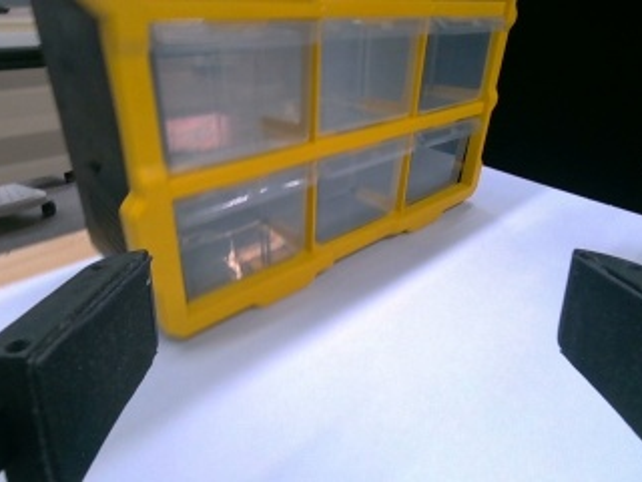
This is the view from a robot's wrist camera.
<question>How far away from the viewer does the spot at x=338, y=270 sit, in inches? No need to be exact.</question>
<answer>Around 16in</answer>
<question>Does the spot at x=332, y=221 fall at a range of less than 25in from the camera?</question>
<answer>Yes</answer>
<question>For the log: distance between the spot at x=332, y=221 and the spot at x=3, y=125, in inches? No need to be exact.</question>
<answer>Around 49in</answer>
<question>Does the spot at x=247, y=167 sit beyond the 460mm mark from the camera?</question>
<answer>No</answer>
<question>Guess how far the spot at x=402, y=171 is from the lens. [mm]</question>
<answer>Around 423mm</answer>
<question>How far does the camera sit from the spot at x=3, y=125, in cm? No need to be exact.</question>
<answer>Around 118cm</answer>
